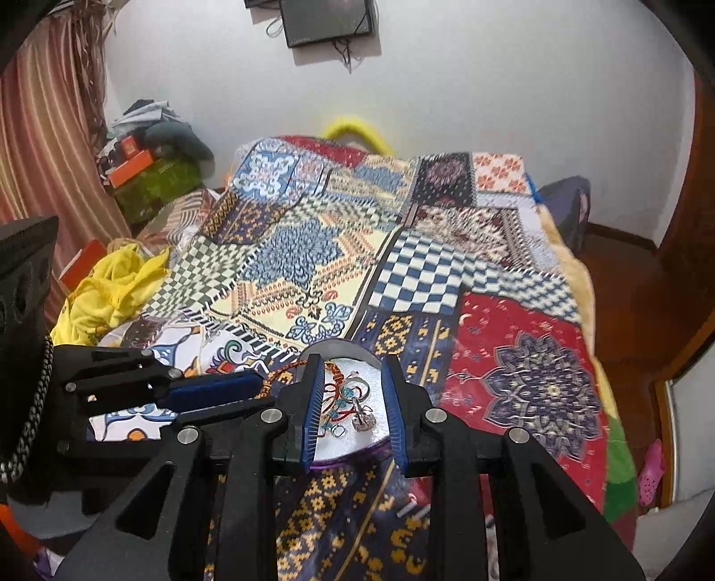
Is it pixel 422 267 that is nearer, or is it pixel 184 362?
pixel 184 362

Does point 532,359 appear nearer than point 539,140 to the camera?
Yes

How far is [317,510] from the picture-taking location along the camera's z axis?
145 mm

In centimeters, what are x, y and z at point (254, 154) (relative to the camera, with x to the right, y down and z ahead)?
(-22.4, -33.4, 56.8)

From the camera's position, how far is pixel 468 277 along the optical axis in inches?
11.13

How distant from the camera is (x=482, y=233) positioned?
1.436 ft

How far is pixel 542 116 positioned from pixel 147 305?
1.573 meters

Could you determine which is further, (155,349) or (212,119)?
(212,119)

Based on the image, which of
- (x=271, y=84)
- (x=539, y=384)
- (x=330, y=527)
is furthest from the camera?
(x=271, y=84)

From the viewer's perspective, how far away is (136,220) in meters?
1.344

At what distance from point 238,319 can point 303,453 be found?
220 mm

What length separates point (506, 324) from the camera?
0.720 ft

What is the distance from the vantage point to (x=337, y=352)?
0.699ft

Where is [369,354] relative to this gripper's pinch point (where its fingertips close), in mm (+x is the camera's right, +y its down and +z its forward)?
(14, 7, 71)

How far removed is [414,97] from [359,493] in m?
1.362

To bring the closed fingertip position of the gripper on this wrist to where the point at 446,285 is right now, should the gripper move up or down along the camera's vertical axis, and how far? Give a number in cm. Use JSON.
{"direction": "up", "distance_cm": 4.6}

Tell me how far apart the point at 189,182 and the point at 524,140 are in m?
1.923

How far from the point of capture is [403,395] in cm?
9.0

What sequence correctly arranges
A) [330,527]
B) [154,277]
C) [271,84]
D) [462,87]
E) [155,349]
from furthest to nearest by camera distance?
[271,84], [462,87], [154,277], [155,349], [330,527]

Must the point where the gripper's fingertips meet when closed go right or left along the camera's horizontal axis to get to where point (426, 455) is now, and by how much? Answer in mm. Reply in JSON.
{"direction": "right", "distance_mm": 21}

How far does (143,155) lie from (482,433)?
1.720 meters

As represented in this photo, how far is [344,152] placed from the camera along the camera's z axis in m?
0.672

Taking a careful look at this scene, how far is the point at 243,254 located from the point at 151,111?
5.262 feet

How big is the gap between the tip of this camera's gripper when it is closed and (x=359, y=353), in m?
0.078

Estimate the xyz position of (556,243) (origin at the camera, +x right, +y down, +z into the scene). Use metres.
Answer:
(0.385, -0.096, 0.401)

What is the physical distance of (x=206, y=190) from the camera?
937 mm

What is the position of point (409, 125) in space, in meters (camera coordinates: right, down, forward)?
(0.285, -0.804, 1.105)
